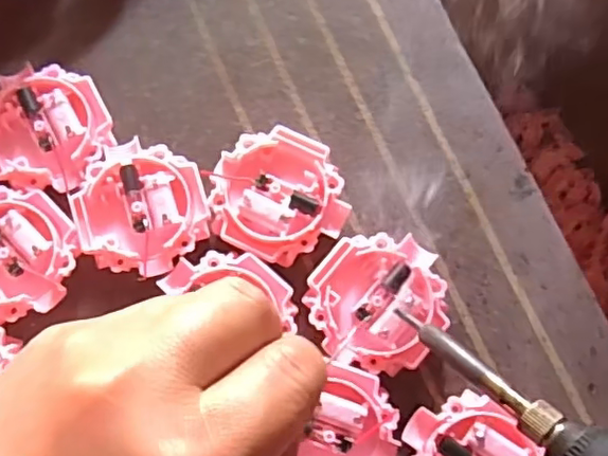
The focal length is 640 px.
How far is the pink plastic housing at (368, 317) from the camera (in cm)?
25.0
